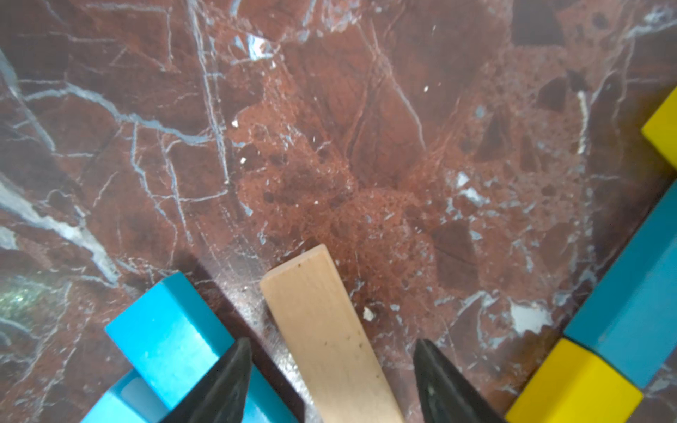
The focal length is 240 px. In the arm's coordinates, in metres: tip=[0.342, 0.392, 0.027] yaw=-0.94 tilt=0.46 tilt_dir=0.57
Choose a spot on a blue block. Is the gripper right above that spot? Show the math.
Blue block: pixel (164, 323)
Spot straight below the gripper: (332, 345)
Gap right in the picture ≈ -0.067 m
Gap up in the picture ≈ 0.009 m
Picture right, in the arm's axes = (cos(yaw), sin(yaw)) = (cos(-0.94), sin(-0.94)) = (0.590, -0.808)
Picture up, in the arm's axes = (-sin(yaw), cos(yaw)) = (0.808, 0.590)
Move = gap right × picture right + gap up × picture up = -0.067 × (0.590, -0.808) + 0.009 × (0.808, 0.590) = (-0.032, 0.059) m
Target = tip + move = (0.342, 0.392) + (-0.032, 0.059) = (0.310, 0.451) m
Distance to move = √((-0.032)² + 0.059²) = 0.067 m
Lined up (within 0.02 m)? 0.067 ≥ 0.02, so no
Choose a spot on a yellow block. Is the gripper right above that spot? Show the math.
Yellow block: pixel (571, 385)
Spot straight below the gripper: (332, 345)
Gap right in the picture ≈ 0.102 m
Gap up in the picture ≈ -0.018 m
Picture right, in the arm's axes = (cos(yaw), sin(yaw)) = (cos(-0.94), sin(-0.94)) = (0.590, -0.808)
Picture up, in the arm's axes = (-sin(yaw), cos(yaw)) = (0.808, 0.590)
Move = gap right × picture right + gap up × picture up = 0.102 × (0.590, -0.808) + (-0.018) × (0.808, 0.590) = (0.046, -0.093) m
Target = tip + move = (0.342, 0.392) + (0.046, -0.093) = (0.388, 0.299) m
Distance to move = √(0.046² + (-0.093)²) = 0.104 m
Lined up (within 0.02 m)? 0.104 ≥ 0.02, so no
